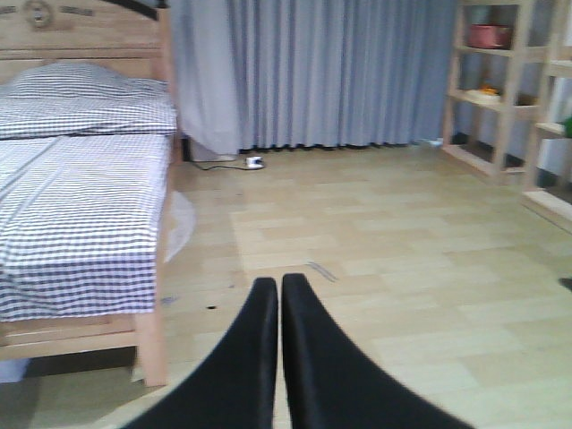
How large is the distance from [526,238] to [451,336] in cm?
95.1

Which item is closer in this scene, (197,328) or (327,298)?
(197,328)

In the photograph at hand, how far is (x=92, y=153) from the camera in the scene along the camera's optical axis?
1.75 m

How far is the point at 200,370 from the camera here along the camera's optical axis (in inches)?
2.97

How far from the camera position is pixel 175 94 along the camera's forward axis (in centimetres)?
291.9

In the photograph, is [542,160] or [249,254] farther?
[542,160]

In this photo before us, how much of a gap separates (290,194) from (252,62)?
109.8cm

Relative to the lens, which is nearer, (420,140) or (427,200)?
(427,200)

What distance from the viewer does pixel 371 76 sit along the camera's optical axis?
3362 millimetres

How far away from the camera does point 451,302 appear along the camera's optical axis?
173.8 centimetres

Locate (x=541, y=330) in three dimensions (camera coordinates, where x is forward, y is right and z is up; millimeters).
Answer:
(1601, 890, -405)

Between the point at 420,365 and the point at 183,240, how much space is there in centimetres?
118.7

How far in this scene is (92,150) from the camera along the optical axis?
5.819 ft

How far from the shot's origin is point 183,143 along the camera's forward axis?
10.397ft

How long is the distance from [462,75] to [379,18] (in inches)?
28.80

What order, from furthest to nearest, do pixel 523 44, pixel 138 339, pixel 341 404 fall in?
pixel 523 44
pixel 138 339
pixel 341 404

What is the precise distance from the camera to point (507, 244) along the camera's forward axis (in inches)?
85.51

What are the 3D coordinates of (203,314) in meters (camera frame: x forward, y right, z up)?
(1.622, -0.299, -0.364)

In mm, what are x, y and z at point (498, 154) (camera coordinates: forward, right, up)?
(2798, 1320, 376)

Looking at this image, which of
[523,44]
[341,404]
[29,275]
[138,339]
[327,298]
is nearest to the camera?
[341,404]

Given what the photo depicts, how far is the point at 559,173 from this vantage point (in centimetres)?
265.5

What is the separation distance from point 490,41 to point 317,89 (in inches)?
46.38

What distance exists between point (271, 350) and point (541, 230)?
8.466ft
